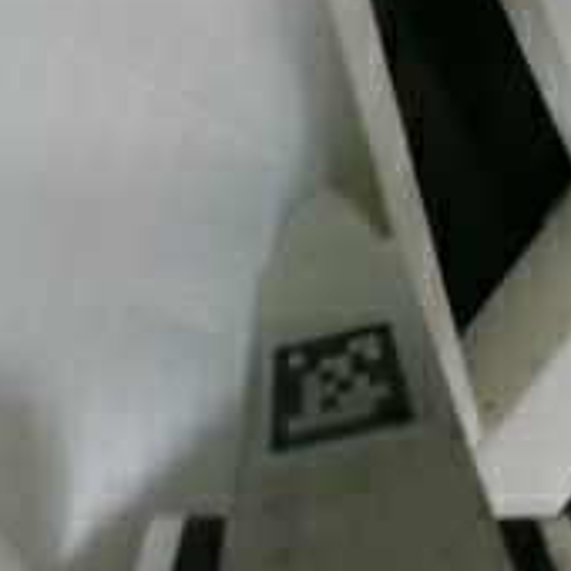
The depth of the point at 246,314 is 4.8 in.
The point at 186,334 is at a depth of 4.9 in.
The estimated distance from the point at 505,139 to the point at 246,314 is 2.7 in.
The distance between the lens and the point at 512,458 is 4.8 in.
